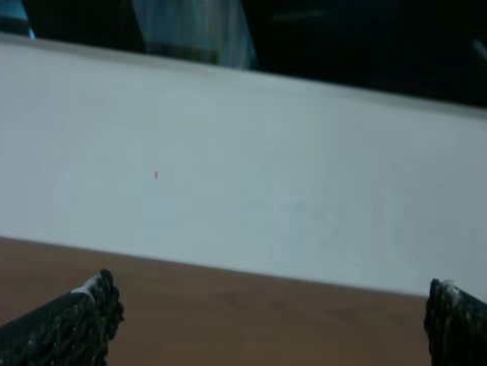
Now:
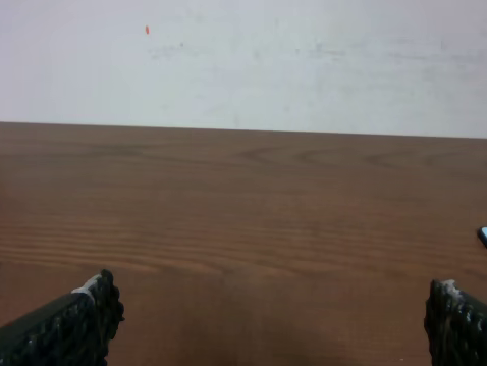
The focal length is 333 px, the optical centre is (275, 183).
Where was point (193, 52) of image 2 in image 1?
[192, 196]
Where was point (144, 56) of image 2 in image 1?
[147, 195]
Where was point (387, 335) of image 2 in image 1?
out of view
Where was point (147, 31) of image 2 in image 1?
[155, 176]
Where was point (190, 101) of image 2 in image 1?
[180, 237]
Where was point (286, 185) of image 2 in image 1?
[261, 335]
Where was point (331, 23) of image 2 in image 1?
[314, 188]
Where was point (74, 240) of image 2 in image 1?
out of view
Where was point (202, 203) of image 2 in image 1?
[176, 349]
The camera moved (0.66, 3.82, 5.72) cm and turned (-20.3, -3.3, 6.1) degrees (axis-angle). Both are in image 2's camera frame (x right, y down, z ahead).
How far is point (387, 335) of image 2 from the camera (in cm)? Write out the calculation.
Match in image 1: out of view, so can't triangulate
Depth by eye ≈ 26.7 cm
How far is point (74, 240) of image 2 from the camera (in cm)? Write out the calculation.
Match in image 1: out of view, so can't triangulate
Depth by eye ≈ 34.9 cm
